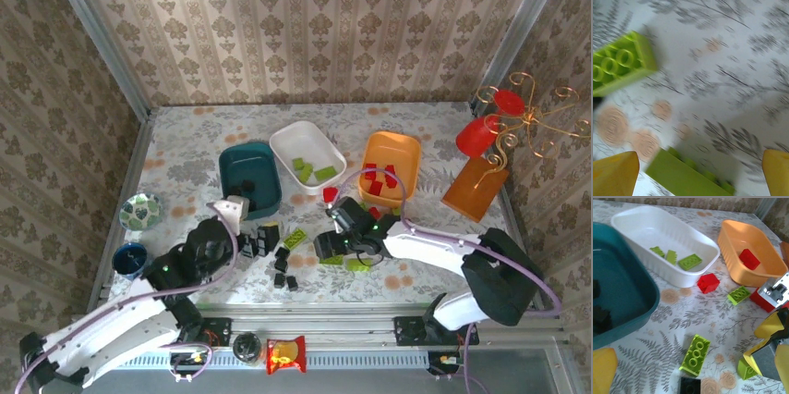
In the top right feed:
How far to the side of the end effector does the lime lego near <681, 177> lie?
1.3 centimetres left, more or less.
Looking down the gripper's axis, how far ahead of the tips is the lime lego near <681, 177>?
Close to 1.0 centimetres.
